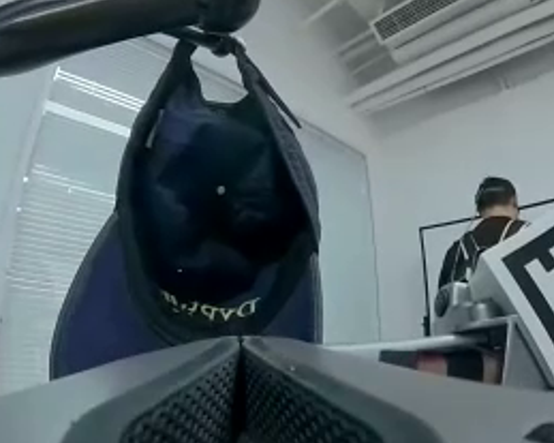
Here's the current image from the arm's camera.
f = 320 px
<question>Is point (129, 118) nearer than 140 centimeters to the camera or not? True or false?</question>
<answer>true</answer>
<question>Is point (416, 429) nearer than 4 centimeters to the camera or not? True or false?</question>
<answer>false</answer>
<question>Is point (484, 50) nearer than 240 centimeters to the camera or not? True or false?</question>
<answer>true</answer>
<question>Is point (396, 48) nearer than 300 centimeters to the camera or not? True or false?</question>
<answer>true</answer>
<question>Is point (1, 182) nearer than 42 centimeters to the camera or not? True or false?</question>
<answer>false</answer>
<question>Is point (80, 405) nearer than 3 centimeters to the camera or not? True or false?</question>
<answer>false</answer>
